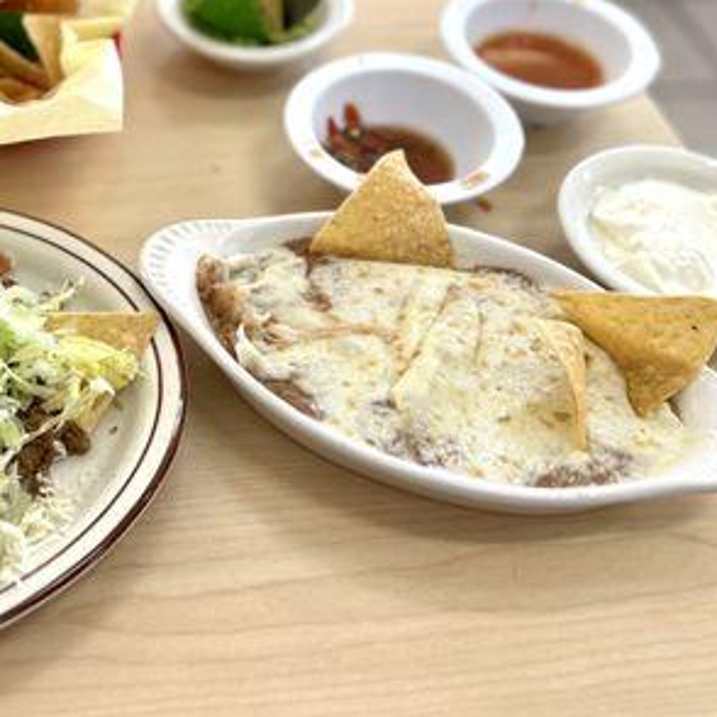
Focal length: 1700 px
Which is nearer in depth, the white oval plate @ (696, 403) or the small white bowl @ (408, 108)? the white oval plate
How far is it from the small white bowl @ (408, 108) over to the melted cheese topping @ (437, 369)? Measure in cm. 18.6 cm
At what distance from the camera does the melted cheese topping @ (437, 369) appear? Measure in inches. 24.1 in
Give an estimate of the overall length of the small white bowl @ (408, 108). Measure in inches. 4.1 in
